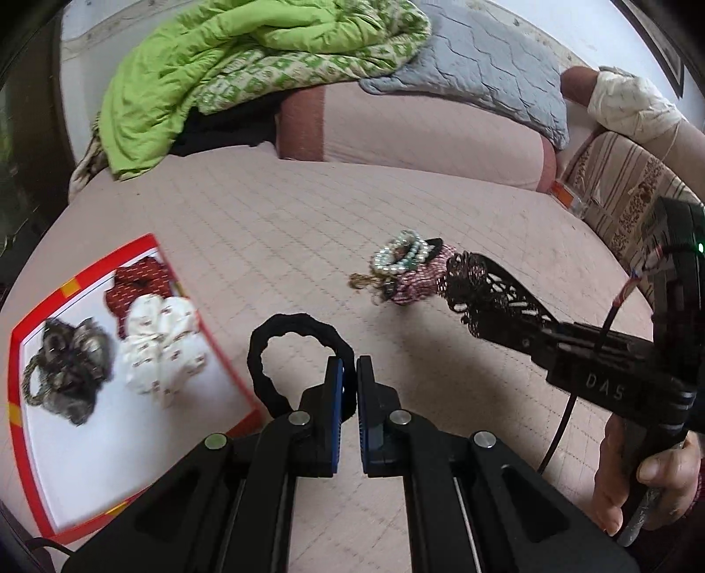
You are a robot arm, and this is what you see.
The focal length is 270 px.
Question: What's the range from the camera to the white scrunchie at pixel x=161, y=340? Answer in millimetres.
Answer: Approximately 173 millimetres.

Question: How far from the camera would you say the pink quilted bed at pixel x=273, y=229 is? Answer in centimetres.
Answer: Approximately 33.5 centimetres.

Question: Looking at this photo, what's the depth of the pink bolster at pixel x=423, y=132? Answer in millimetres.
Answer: Approximately 517 millimetres.

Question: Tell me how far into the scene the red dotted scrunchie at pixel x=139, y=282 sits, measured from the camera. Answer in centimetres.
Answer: Approximately 20.2 centimetres.

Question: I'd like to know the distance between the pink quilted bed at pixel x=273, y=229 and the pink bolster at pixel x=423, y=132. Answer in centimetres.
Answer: Approximately 42.6 centimetres.

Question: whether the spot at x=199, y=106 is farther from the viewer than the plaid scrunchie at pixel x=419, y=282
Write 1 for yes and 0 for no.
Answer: 1

